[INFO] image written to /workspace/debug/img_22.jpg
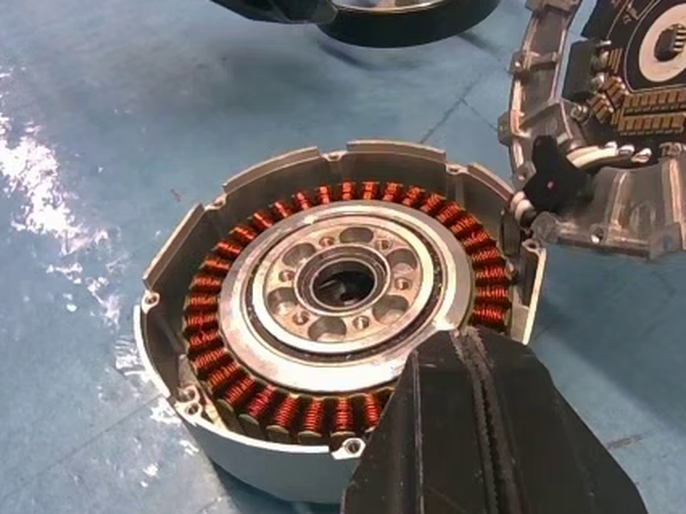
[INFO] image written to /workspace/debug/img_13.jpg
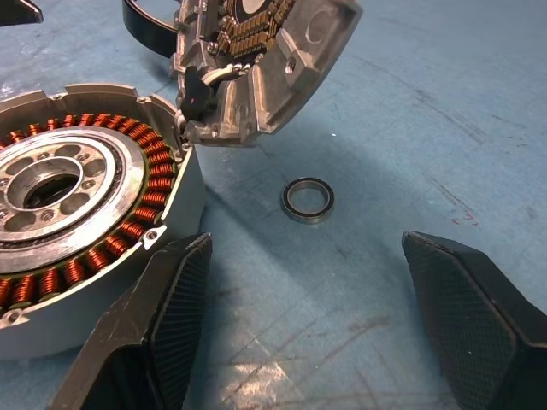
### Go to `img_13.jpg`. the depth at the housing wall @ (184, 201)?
Approx. 106 mm

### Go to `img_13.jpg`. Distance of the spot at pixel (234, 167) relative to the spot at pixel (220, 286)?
Approx. 56 mm

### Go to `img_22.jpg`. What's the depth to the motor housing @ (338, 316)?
Approx. 147 mm

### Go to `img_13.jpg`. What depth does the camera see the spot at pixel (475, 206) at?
Approx. 133 mm

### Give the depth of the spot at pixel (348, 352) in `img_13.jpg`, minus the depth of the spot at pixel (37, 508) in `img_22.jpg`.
-58 mm

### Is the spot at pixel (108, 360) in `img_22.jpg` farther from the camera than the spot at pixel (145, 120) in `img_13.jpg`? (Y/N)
Y

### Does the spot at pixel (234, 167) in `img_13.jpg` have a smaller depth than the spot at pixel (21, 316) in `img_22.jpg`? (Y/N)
Y

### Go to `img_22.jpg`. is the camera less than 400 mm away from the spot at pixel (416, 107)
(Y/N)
Y

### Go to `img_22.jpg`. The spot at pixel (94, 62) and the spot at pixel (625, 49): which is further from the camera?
The spot at pixel (94, 62)

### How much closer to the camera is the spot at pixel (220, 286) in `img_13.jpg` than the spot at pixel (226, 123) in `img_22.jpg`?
150 mm

